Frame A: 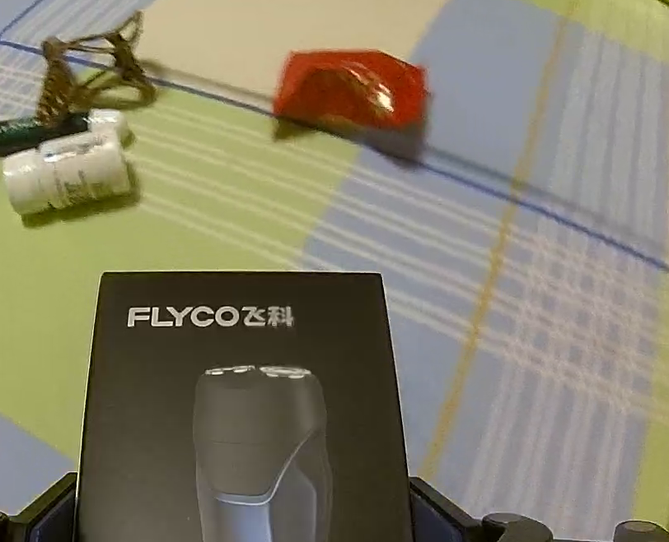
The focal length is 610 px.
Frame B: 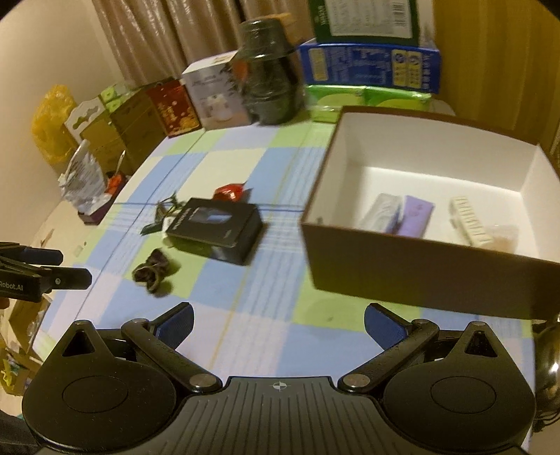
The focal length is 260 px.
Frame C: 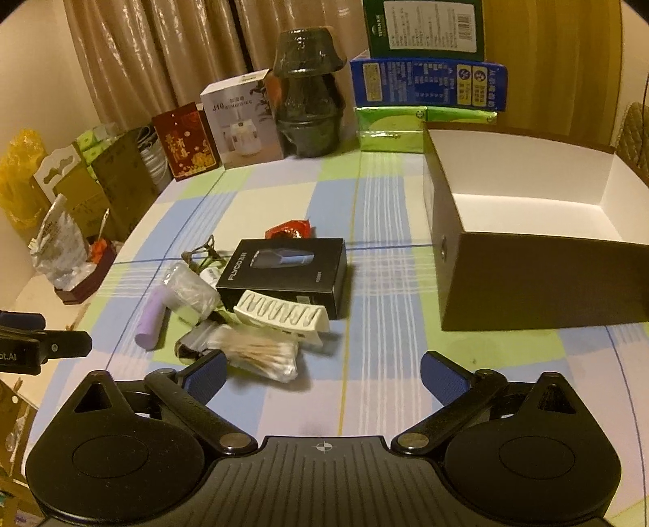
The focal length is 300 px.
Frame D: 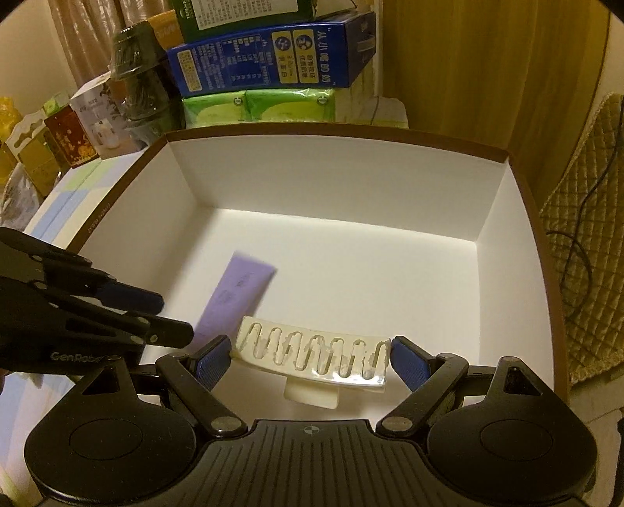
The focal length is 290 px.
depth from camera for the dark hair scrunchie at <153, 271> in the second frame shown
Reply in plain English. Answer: The scene depth at the dark hair scrunchie at <153, 271> in the second frame shown is 32.7 cm.
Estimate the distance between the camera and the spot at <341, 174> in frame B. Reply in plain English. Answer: The scene depth at the spot at <341, 174> in frame B is 37.4 cm.
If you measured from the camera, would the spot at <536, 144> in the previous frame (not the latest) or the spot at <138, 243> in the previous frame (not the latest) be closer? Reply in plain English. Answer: The spot at <536, 144> in the previous frame (not the latest) and the spot at <138, 243> in the previous frame (not the latest) differ in depth, and the closer of them is the spot at <536, 144> in the previous frame (not the latest).
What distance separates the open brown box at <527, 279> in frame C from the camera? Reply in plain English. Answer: The open brown box at <527, 279> in frame C lies at roughly 20.5 cm from the camera.
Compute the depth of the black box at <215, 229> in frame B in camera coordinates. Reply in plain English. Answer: The black box at <215, 229> in frame B is at a depth of 34.5 cm.
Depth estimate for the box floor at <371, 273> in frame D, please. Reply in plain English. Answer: In camera coordinates, the box floor at <371, 273> in frame D has a depth of 27.1 cm.
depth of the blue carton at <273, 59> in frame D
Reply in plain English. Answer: From the lens, the blue carton at <273, 59> in frame D is about 30.1 cm away.
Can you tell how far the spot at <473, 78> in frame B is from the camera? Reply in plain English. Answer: In camera coordinates, the spot at <473, 78> in frame B has a depth of 44.7 cm.
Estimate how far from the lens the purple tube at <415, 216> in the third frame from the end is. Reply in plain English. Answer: The z-distance from the camera to the purple tube at <415, 216> in the third frame from the end is 31.3 cm.
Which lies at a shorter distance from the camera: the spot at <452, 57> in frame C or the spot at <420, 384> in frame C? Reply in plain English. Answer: Measured from the camera, the closer of the spot at <452, 57> in frame C and the spot at <420, 384> in frame C is the spot at <420, 384> in frame C.
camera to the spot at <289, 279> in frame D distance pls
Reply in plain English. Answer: The camera sees the spot at <289, 279> in frame D at a depth of 27.7 cm.
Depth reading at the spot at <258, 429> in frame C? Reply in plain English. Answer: Measured from the camera, the spot at <258, 429> in frame C is 23.4 cm away.
